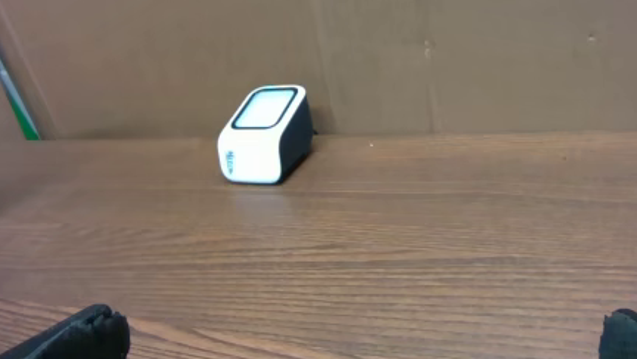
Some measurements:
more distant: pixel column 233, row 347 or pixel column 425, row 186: Pixel column 425, row 186
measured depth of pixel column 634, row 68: 49.3 centimeters
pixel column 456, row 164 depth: 54.2 centimeters
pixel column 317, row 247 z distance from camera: 45.8 centimeters
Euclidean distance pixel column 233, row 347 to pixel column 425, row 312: 14.4 centimeters
